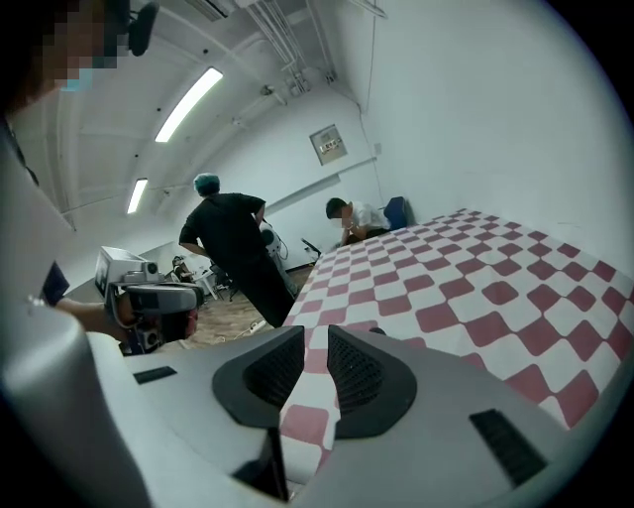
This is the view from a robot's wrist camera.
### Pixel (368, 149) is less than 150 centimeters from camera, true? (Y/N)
N.

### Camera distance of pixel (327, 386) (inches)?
9.0 inches.

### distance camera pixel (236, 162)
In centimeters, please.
238.2 centimeters.

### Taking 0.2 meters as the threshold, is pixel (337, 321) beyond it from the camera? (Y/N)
Y.

